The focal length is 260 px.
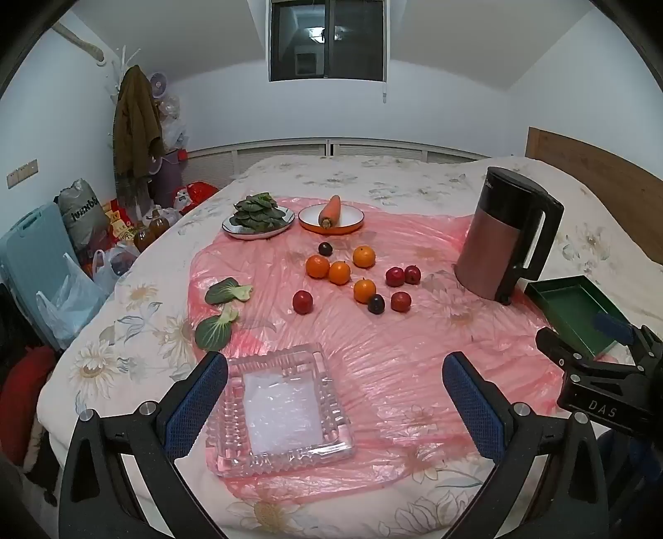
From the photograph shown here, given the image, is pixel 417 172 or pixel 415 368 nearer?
pixel 415 368

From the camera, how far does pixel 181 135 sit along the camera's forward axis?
1677 millimetres

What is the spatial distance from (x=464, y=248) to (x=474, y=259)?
0.137ft

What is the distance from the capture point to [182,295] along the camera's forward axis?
16.11 inches

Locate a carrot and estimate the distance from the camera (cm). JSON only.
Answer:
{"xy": [330, 212], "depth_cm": 60.3}

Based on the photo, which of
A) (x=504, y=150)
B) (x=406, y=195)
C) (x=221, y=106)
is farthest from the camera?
(x=504, y=150)

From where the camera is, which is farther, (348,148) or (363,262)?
(348,148)

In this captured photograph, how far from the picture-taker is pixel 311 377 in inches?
11.54

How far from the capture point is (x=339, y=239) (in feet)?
1.899

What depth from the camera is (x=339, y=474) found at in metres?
0.194

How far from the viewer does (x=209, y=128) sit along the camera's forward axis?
68.09 inches

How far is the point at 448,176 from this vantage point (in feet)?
3.919

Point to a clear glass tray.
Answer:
(282,411)

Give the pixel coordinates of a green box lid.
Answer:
(576, 314)

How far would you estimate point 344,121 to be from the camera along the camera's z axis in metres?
1.776

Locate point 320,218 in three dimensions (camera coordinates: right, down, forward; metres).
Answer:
(-0.031, -0.146, 0.598)

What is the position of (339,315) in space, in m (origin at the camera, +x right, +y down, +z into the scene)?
(0.010, 0.054, 0.380)

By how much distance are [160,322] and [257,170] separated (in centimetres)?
106.5

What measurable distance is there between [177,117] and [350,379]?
8.065 feet

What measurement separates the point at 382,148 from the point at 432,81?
2.572 feet

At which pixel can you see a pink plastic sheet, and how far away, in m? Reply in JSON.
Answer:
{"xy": [372, 352], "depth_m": 0.323}
